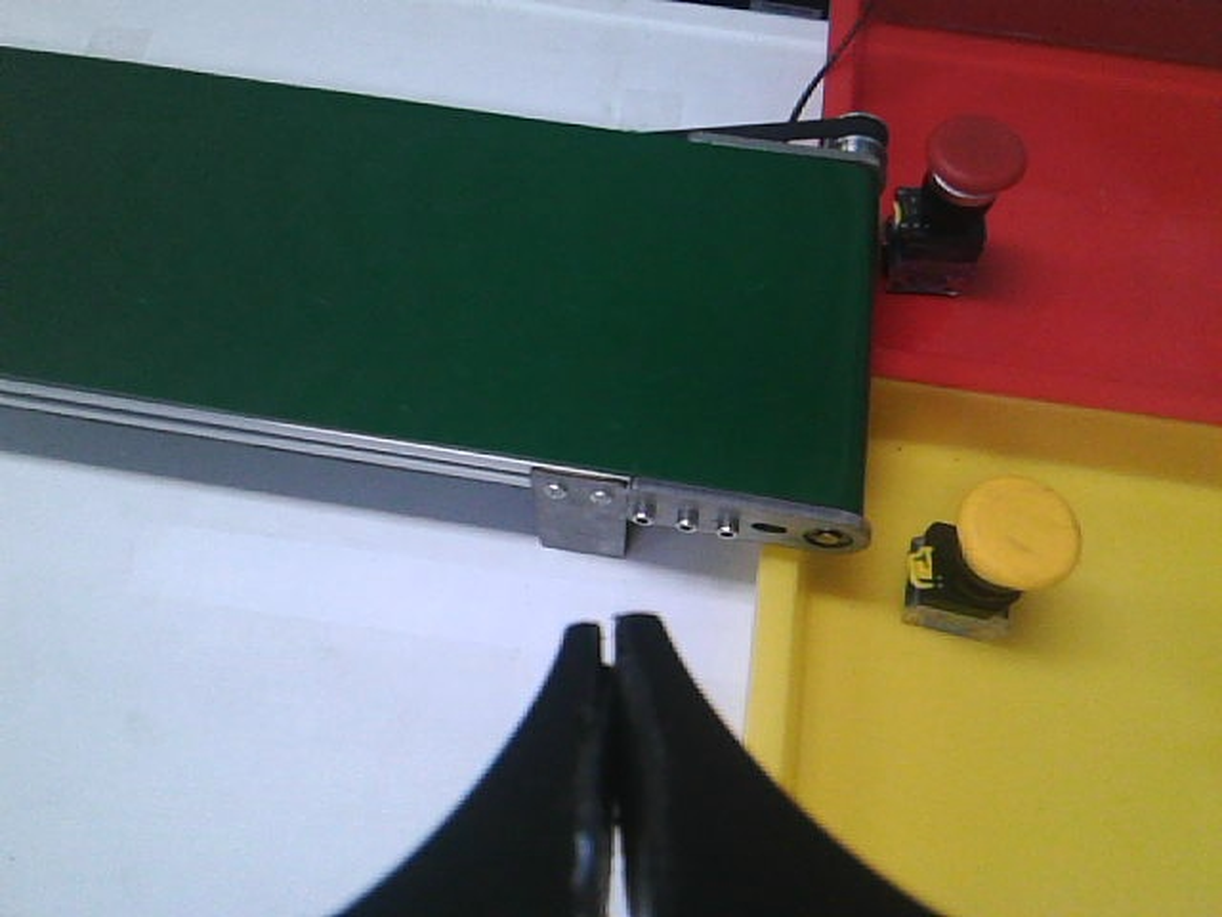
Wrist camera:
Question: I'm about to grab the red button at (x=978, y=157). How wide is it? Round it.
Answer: ~4cm.

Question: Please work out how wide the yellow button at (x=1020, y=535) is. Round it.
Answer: ~4cm.

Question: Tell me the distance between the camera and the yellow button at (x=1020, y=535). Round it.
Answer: ~30cm.

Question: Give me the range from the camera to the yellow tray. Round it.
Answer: ~33cm.

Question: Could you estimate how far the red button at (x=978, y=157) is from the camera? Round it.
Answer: ~36cm.

